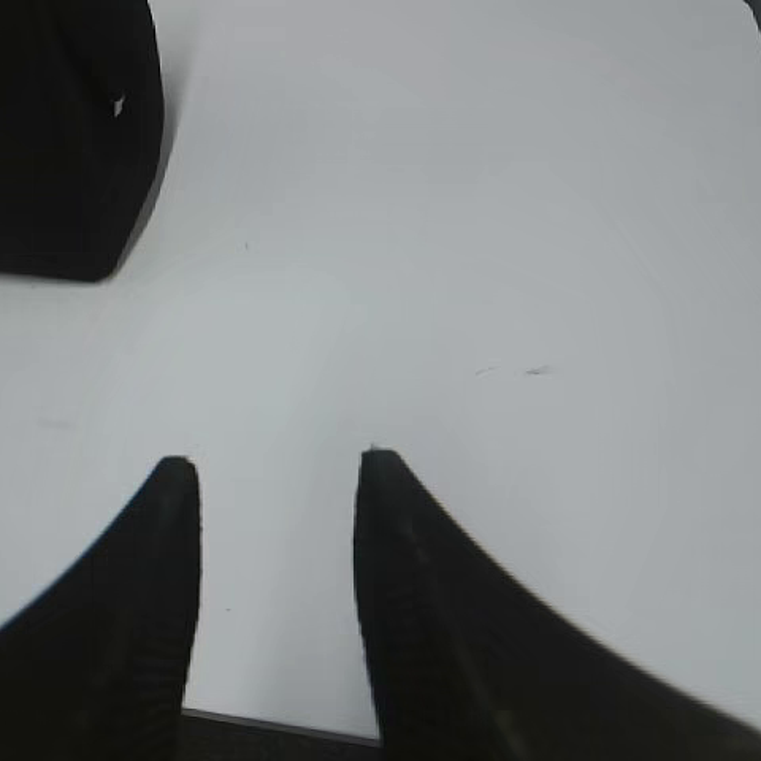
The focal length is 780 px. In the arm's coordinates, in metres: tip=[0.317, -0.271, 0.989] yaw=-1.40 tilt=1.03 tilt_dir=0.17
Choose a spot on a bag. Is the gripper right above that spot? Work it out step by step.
Bag: pixel (18, 159)
Where the gripper would land: (268, 742)
Error right in the picture ≈ -0.120 m
Error up in the picture ≈ 0.244 m
Picture right, in the arm's axes = (cos(yaw), sin(yaw)) = (cos(-1.40), sin(-1.40)) = (0.170, -0.985)
Picture up, in the arm's axes = (-sin(yaw), cos(yaw)) = (0.985, 0.170)
Move = error right * picture right + error up * picture up = -0.120 * (0.170, -0.985) + 0.244 * (0.985, 0.170) = (0.220, 0.160) m
Goal = tip + move = (0.317, -0.271) + (0.220, 0.160) = (0.537, -0.111) m
Distance to move = sqrt(0.220^2 + 0.160^2) = 0.272 m
Lined up (within 0.02 m)? 0.272 >= 0.02, so no
